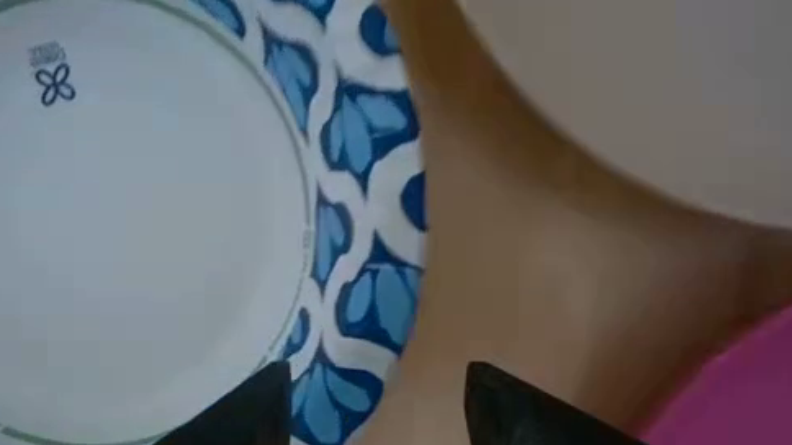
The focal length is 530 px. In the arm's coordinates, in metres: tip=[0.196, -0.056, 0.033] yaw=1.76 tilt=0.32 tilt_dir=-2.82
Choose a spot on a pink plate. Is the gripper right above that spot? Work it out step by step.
Pink plate: pixel (776, 393)
Spot straight below the gripper: (384, 375)
Gap right in the image ≈ 0.109 m
Gap up in the image ≈ -0.010 m
Image right, in the arm's axes = (cos(yaw), sin(yaw)) = (cos(1.76), sin(1.76)) = (-0.188, 0.982)
Image up, in the arm's axes = (-sin(yaw), cos(yaw)) = (-0.982, -0.188)
Move = gap right × image right + gap up × image up = 0.109 × (-0.188, 0.982) + (-0.010) × (-0.982, -0.188) = (-0.011, 0.109) m
Target = tip + move = (0.196, -0.056) + (-0.011, 0.109) = (0.185, 0.053) m
Length of the move = √((-0.011)² + 0.109²) = 0.110 m
Lined up (within 0.02 m)? 0.110 ≥ 0.02, so no
